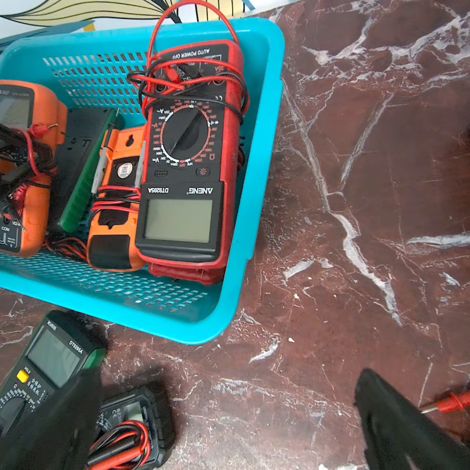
Relative to the TCP, is the green-edged multimeter at [64, 349] off to the right? Reply YES or NO. NO
Is the gripper lined up with the dark multimeter at [184, 227] to within 1.9 cm? Reply YES or NO. NO
Is the orange multimeter at [111, 248] sitting left or right of the fingertips? left
